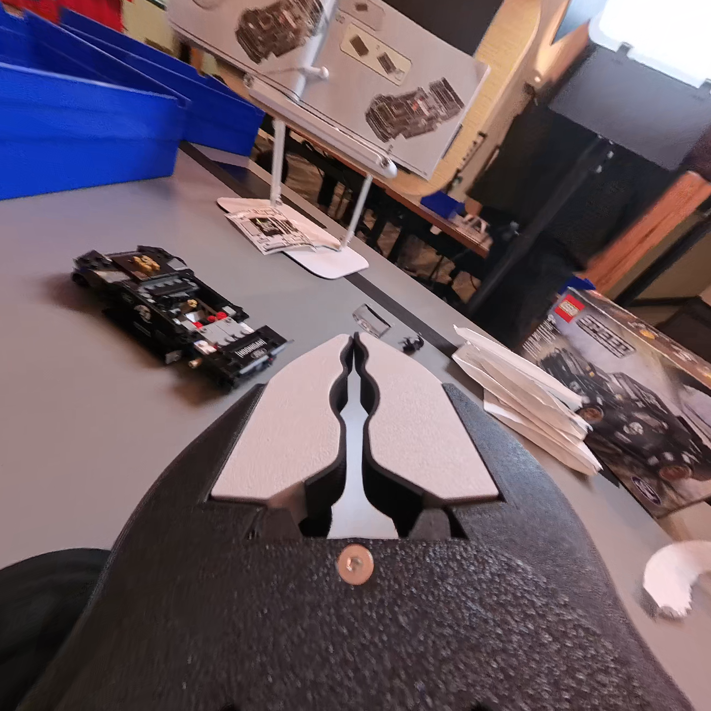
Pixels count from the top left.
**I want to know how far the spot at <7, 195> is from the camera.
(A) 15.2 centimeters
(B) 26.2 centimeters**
(B)

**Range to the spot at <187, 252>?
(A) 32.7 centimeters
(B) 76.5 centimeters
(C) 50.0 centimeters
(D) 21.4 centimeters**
(A)

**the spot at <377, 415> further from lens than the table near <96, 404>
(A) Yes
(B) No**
(B)

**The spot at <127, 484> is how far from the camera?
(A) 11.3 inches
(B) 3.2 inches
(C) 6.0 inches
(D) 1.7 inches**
(C)

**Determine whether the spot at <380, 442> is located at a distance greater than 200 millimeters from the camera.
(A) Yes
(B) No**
(B)

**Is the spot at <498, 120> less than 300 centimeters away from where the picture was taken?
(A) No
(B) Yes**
(A)

